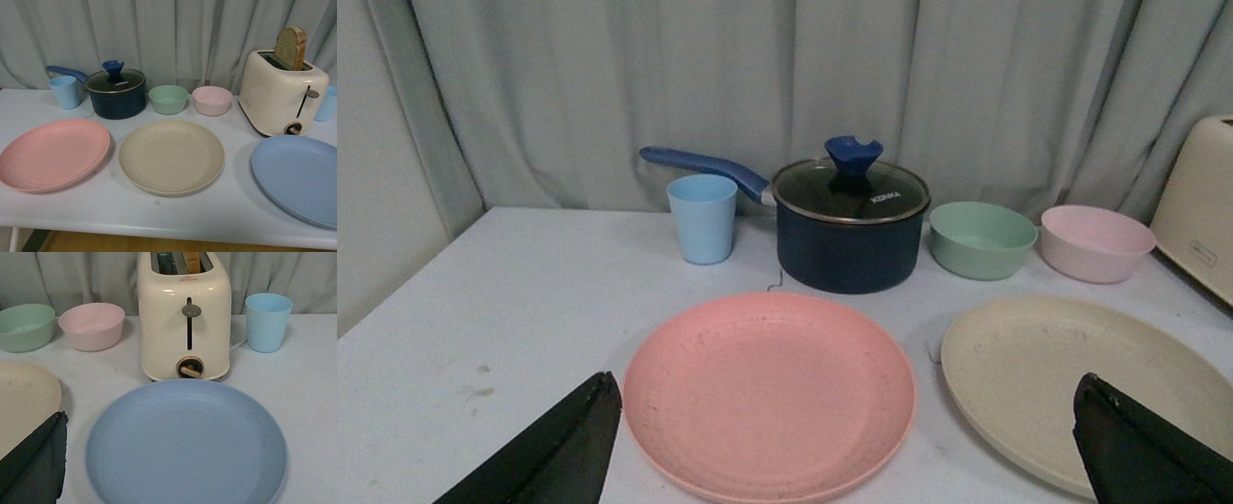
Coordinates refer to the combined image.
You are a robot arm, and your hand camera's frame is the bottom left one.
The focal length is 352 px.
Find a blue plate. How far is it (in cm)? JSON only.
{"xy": [186, 457], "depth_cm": 40.7}
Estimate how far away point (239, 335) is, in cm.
64.5
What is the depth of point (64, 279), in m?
0.688
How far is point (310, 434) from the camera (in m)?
0.442
